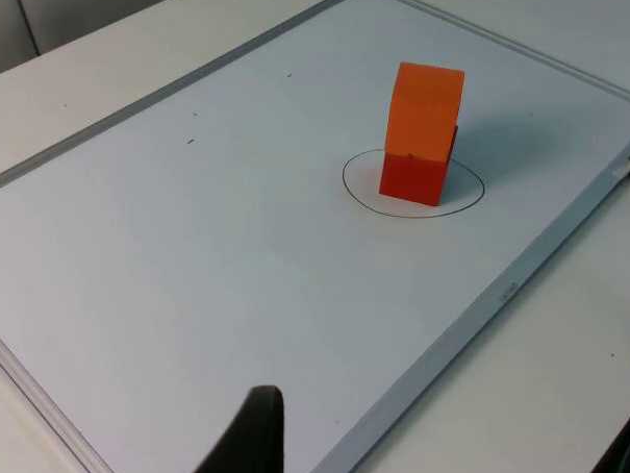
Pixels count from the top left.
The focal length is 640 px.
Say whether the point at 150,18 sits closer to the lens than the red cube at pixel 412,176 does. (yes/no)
No.
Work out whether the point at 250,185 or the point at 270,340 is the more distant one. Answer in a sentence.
That's the point at 250,185.
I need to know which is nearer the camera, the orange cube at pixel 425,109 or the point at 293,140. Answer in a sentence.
That's the orange cube at pixel 425,109.
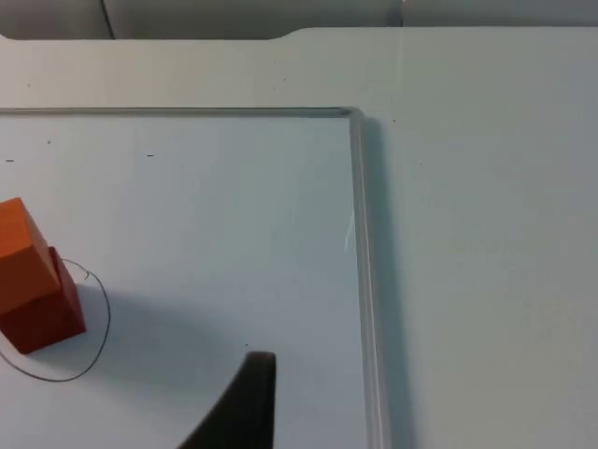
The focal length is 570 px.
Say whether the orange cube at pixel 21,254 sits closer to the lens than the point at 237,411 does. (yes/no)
No.
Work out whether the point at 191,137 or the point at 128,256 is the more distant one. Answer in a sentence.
That's the point at 191,137.
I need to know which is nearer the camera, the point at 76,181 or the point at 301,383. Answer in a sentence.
That's the point at 301,383.
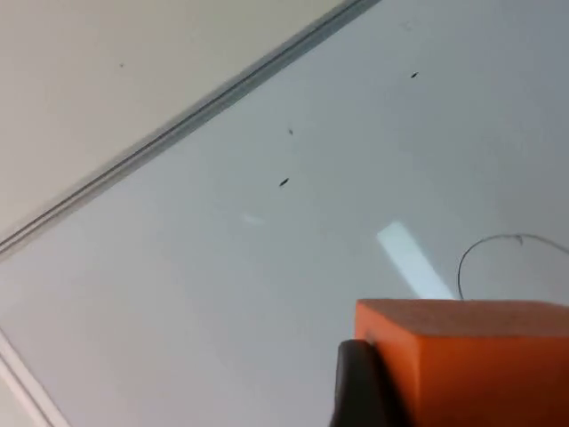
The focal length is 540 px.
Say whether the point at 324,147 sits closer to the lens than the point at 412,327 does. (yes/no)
No.
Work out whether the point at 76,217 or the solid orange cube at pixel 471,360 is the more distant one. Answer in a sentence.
That's the point at 76,217.
